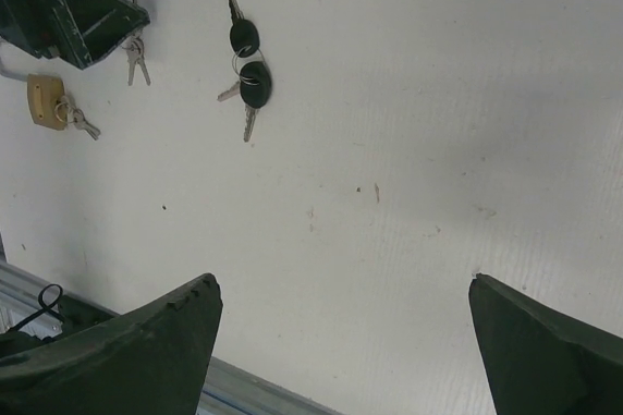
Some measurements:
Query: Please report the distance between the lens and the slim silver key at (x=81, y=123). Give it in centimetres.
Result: 48 cm
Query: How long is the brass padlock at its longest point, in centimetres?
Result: 6 cm
